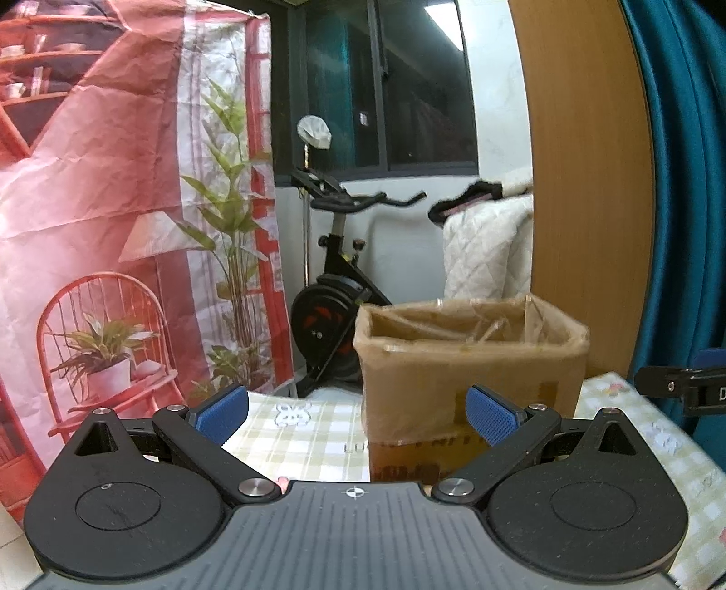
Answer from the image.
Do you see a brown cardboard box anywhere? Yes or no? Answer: Yes.
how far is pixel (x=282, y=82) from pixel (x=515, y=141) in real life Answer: Between pixel (x=515, y=141) and pixel (x=282, y=82), the distance is 1348 mm.
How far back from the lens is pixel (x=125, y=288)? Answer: The distance from the camera to pixel (x=125, y=288) is 744 mm.
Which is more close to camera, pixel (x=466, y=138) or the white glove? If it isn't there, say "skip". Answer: skip
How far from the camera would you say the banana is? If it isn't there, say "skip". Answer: skip
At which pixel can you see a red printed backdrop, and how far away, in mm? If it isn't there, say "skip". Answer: (x=113, y=181), 661 mm
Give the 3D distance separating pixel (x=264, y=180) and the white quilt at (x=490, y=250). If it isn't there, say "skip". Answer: Going straight from pixel (x=264, y=180) to the white quilt at (x=490, y=250) covers 800 mm.
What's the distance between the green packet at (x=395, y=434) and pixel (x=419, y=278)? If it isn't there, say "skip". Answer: skip
